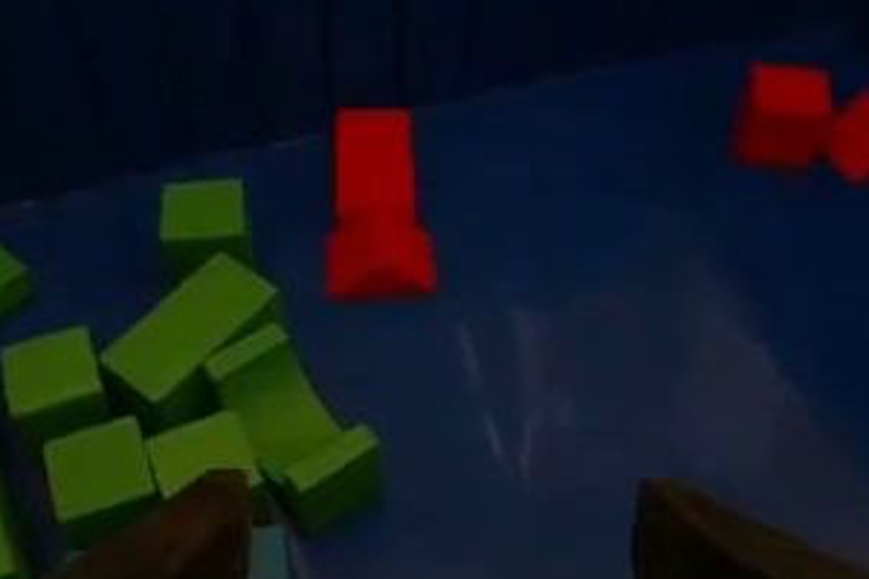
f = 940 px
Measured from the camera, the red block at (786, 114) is 0.38 m away.
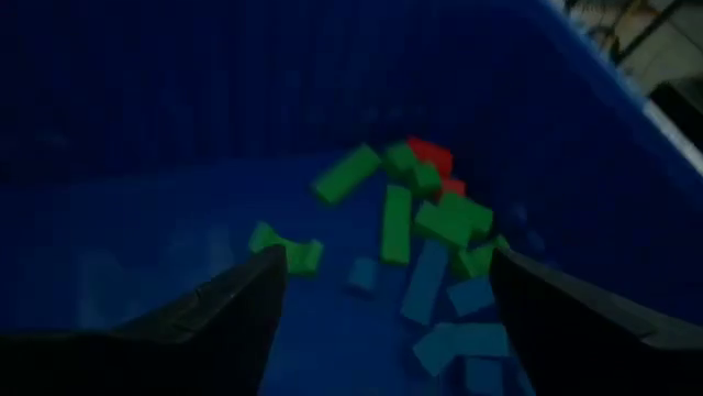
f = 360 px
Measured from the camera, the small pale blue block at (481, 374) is 0.31 m away.
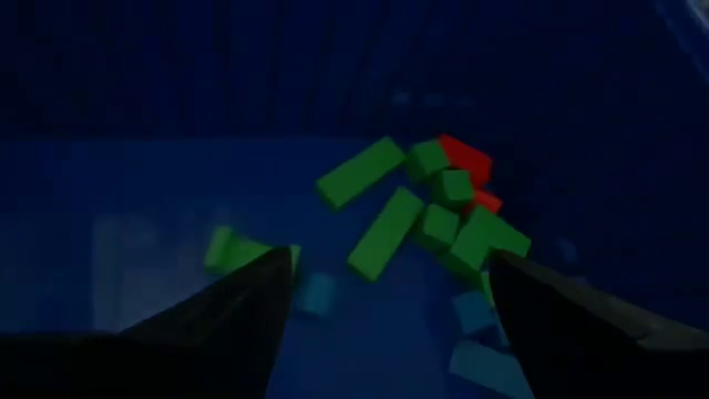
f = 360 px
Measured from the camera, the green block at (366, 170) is 0.32 m away.
